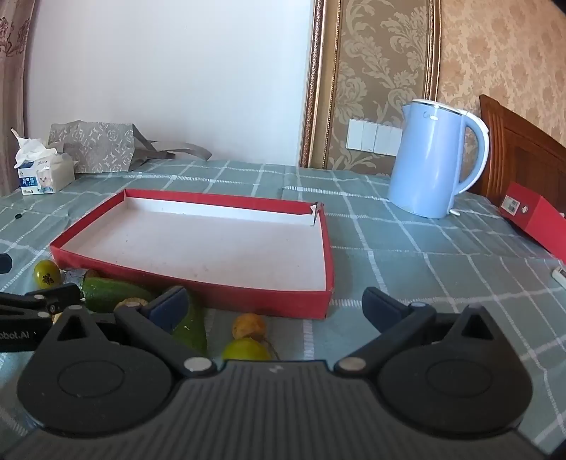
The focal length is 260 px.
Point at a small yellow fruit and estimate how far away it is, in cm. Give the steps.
Position in the image: (250, 325)
Edge pixels: (232, 324), (266, 328)
Size in pixels = √((266 - 232)² + (328 - 324)²) = 34 px
Actual size ≈ 2.6 cm
Depth = focal length × actual size / size in pixels = 260 × 2.6 / 34 = 19.9 cm
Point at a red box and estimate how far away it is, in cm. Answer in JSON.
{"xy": [260, 256], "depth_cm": 31.0}
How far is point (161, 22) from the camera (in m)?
0.622
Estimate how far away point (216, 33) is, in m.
0.654
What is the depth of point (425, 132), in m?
0.433
